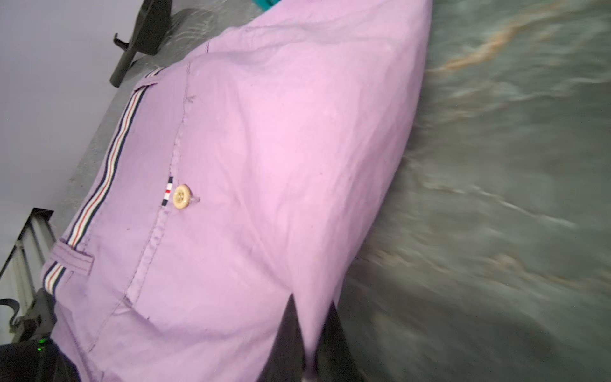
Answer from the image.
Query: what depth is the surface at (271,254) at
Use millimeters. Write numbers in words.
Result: One hundred one millimetres.
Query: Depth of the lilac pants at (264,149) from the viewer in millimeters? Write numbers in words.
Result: One hundred four millimetres.
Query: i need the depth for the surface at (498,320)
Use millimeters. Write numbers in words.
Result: Seventy-six millimetres.
